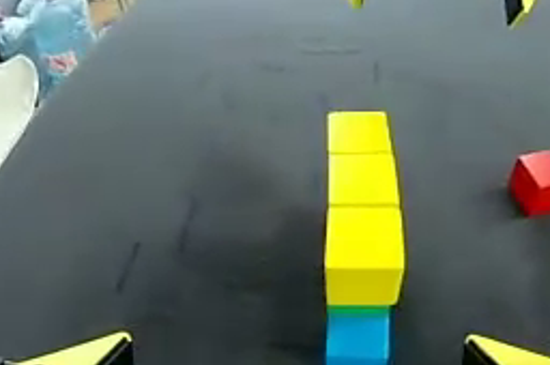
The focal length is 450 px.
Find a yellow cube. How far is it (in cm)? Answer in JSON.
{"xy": [364, 258], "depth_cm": 17.1}
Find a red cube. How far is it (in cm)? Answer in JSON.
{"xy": [540, 183], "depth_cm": 26.3}
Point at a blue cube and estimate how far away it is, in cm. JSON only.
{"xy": [357, 329], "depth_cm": 20.9}
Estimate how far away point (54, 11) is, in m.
1.716
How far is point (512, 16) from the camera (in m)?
0.220
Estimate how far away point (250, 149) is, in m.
0.354
